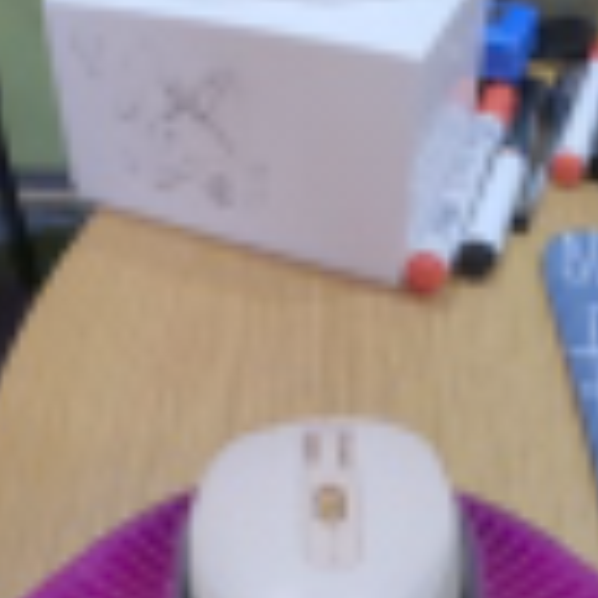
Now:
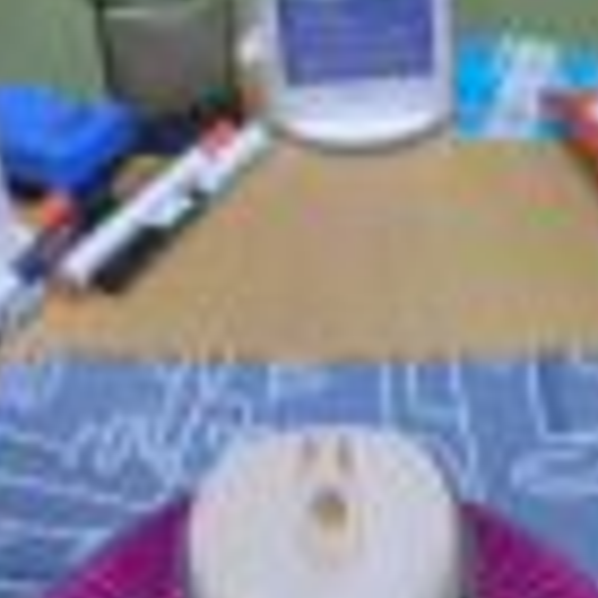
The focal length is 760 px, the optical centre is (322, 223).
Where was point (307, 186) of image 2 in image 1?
out of view
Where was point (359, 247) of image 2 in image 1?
out of view
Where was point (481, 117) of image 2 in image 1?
out of view
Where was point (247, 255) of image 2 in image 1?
out of view
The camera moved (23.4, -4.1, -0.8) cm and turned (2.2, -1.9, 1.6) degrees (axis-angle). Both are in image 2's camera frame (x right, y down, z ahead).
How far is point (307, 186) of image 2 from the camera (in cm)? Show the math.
Same point in image 1: out of view, so can't triangulate
Depth ~ 40.4 cm
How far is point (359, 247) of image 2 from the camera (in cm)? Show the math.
Same point in image 1: out of view, so can't triangulate
Depth ~ 36.0 cm
